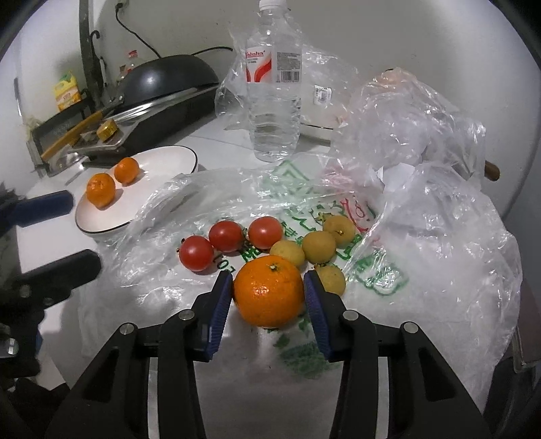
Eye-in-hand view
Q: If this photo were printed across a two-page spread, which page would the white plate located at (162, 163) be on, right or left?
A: Left.
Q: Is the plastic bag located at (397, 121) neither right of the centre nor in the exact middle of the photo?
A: No.
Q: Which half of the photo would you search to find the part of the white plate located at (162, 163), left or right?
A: Left.
